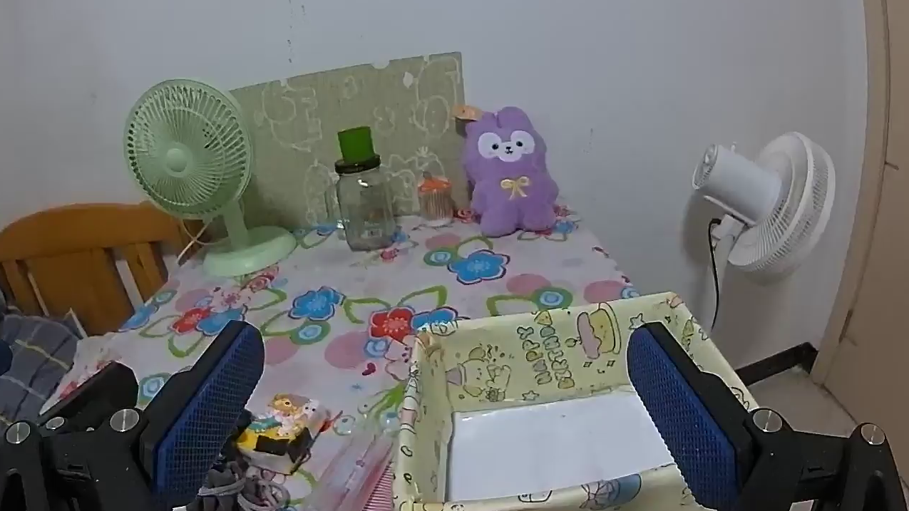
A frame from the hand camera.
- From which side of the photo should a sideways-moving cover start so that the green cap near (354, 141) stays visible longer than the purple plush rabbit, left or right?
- Right.
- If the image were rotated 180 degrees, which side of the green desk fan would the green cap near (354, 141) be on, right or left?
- Left.
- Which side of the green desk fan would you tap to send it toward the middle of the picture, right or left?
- Left.
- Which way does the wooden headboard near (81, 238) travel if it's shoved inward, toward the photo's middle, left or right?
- Right.
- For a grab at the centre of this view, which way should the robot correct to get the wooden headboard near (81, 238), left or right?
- Left.
